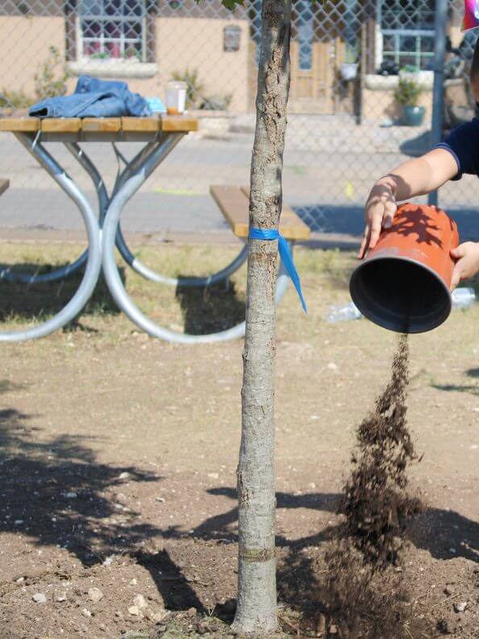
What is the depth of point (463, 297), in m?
6.402
